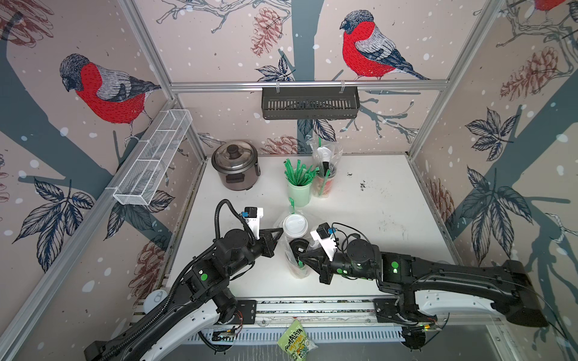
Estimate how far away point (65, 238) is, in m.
0.545
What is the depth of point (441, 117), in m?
1.024
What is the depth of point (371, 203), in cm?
105.6
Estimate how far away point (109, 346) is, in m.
0.430
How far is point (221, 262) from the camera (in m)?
0.529
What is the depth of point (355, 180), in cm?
112.0
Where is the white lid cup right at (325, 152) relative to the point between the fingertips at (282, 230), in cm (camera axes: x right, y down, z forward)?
17.9, -27.9, 29.0
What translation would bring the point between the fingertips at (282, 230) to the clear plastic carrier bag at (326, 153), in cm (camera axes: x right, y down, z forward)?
18.4, -27.5, 28.6
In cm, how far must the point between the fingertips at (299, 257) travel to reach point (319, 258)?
7.7
